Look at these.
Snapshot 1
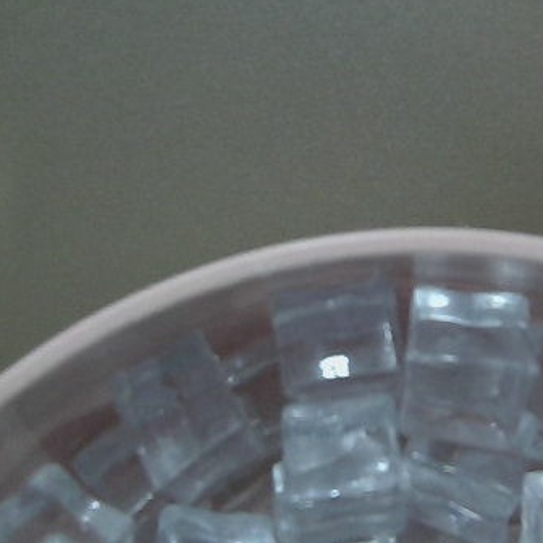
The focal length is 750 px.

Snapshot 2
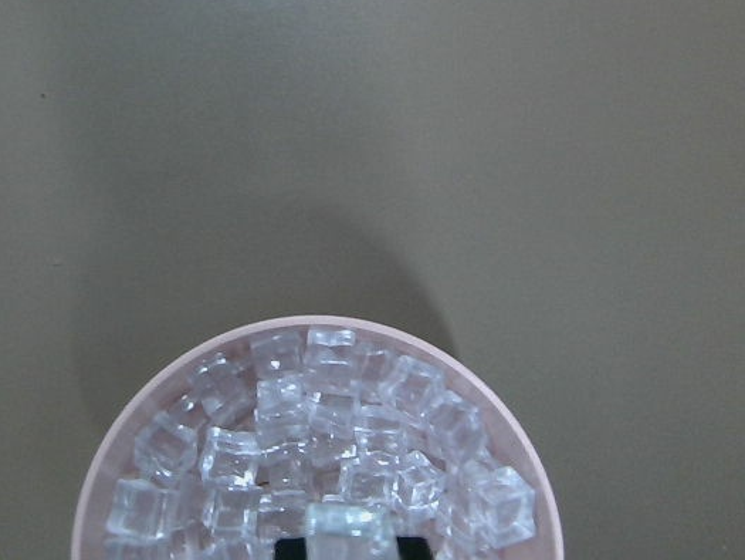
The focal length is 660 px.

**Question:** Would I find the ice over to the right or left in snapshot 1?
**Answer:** right

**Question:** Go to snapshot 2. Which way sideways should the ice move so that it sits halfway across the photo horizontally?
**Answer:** right

